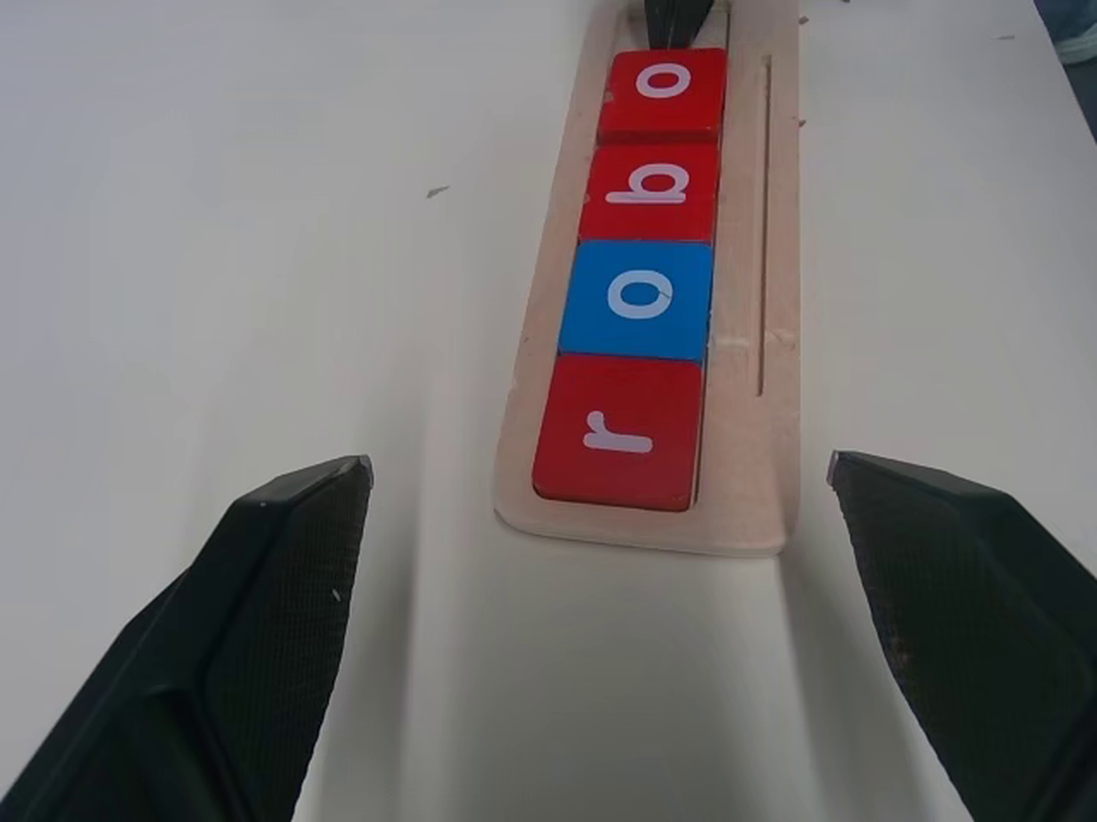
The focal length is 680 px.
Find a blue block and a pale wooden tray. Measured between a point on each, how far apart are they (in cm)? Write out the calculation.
Blue block: at (638, 295), depth ≈ 13.4 cm
Pale wooden tray: at (741, 514), depth ≈ 11.6 cm
Gap in the image plane ≈ 4.4 cm
Depth gap = 13.4 − 11.6 = 1.8 cm
Straight-line distance = √(gap in the image plane² + depth gap²) = √(4.4² + 1.8²) = 4.8 cm
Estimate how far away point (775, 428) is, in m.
0.122
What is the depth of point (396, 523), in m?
0.134
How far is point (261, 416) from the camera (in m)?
0.153
